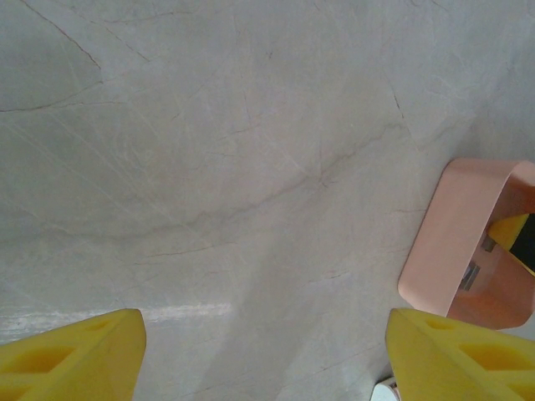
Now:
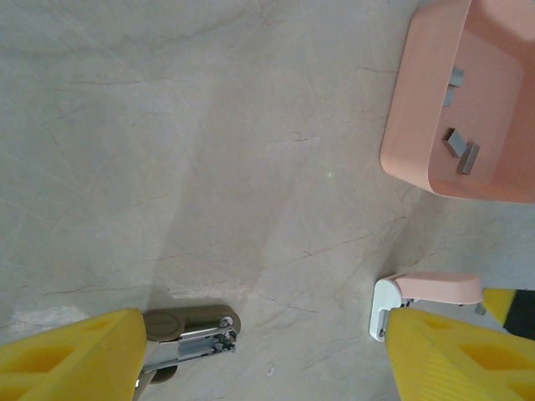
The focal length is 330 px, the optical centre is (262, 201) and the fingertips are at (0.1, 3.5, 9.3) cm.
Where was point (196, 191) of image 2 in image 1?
[238, 331]
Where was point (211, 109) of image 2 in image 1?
[264, 262]
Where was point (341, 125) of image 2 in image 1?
[370, 260]
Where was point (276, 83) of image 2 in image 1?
[322, 233]
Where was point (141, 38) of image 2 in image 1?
[216, 211]
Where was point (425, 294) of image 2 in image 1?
out of view
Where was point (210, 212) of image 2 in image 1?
[247, 347]
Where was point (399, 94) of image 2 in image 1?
[425, 232]
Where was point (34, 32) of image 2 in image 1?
[125, 219]
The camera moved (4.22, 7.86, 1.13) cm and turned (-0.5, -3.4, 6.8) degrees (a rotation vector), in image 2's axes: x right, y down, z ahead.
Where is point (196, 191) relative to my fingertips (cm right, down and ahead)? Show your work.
Match in image 1: (238, 331)
Lens distortion: small
Corrected for the turn = (238, 331) rotated by (0.5, 3.4, -6.8) degrees = (273, 328)
Shift in y = 328 - 191 = 137 px
Pixels from centre = 328 - 201 = 127 px
Depth = (focal length * move down - pixels from centre * move ahead) / shift = (330 * 7.86 - 127 * 1.13) / 137 = (2593.8 - 143.51) / 137 = 2450.29 / 137 = 17.9 cm
Right of the camera = (x - centre x) * depth / focal length = (196 - 262) * 17.9 / 330 = -3.6 cm
Down from the camera = (y - centre y) * depth / focal length = (191 - 201) * 17.9 / 330 = -0.5 cm
From the fingertips = (right, down, depth) - fingertips = (-3.6, -0.5, 17.9) - (0.1, 3.5, 9.3) = (-3.7, -4.0, 8.6) cm
If I closed now, would that point be between the fingertips? no
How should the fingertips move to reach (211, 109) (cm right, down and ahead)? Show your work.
Match in image 1: (264, 262)
Lens distortion: small
Corrected for the turn = (264, 262) rotated by (0.5, 3.4, -6.8) degrees = (291, 257)
Shift in y = 257 - 109 = 148 px
Pixels from centre = 257 - 201 = 56 px
Depth = (focal length * move down - pixels from centre * move ahead) / shift = (330 * 7.86 - 56 * 1.13) / 148 = (2593.8 - 63.28) / 148 = 2530.52 / 148 = 17.1 cm
Right of the camera = (x - centre x) * depth / focal length = (211 - 262) * 17.1 / 330 = -2.6 cm
Down from the camera = (y - centre y) * depth / focal length = (109 - 201) * 17.1 / 330 = -4.8 cm
From the fingertips = (right, down, depth) - fingertips = (-2.6, -4.8, 17.1) - (0.1, 3.5, 9.3) = (-2.7, -8.3, 7.8) cm
If I closed now, would that point be between the fingertips? no
